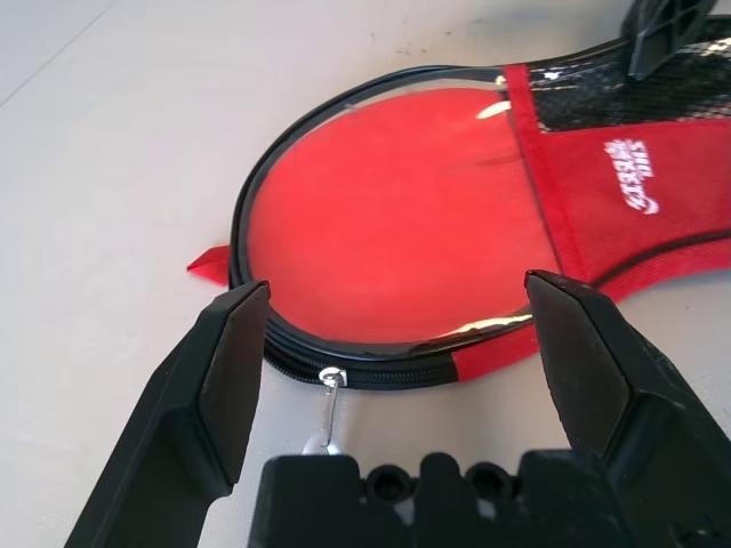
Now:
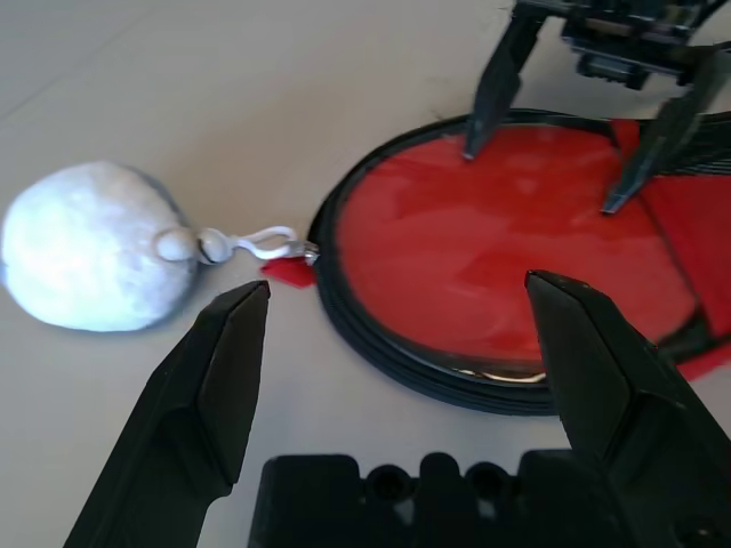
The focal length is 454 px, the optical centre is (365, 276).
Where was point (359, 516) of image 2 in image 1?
on the gripper
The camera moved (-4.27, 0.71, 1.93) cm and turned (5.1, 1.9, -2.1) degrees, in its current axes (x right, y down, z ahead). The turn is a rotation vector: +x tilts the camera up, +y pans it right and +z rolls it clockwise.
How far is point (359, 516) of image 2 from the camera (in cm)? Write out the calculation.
In image 1: it moves with the camera, so can't triangulate
Depth: about 6.1 cm
